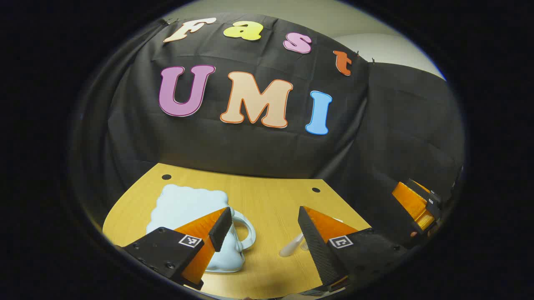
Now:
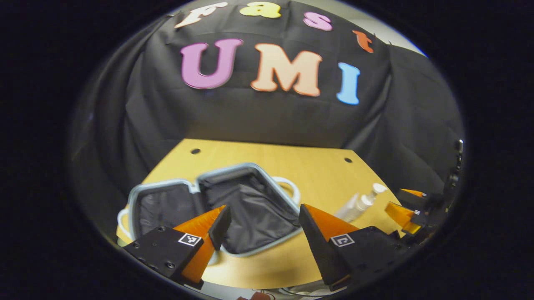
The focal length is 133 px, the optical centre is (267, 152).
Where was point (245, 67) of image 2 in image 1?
[216, 96]
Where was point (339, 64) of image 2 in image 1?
[311, 92]
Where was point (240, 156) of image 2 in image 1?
[208, 184]
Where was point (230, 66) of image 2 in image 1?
[201, 96]
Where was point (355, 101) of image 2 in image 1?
[324, 130]
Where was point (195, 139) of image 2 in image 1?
[167, 164]
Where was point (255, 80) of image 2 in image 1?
[224, 112]
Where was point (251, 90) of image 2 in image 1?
[219, 121]
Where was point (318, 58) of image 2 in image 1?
[289, 87]
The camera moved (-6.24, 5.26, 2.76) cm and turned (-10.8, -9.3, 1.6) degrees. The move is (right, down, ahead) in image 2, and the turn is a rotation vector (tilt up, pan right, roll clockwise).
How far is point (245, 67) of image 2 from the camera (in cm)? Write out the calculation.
In image 1: (216, 96)
Lens distortion: too large to triangulate
Depth ≈ 48.1 cm
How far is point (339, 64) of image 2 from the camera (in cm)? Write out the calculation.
In image 1: (311, 92)
Lens distortion: too large to triangulate
Depth ≈ 47.6 cm
